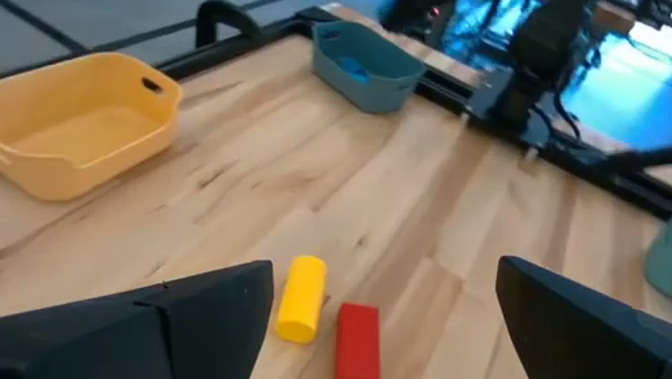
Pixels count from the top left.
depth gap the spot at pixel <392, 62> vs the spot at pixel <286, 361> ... 29 centimetres
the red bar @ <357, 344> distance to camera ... 30 centimetres
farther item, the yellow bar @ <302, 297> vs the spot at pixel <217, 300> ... The yellow bar @ <302, 297>
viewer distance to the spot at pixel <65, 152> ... 39 centimetres
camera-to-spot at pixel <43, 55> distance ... 189 centimetres
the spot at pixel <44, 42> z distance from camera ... 197 centimetres
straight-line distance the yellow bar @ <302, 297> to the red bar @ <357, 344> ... 5 centimetres
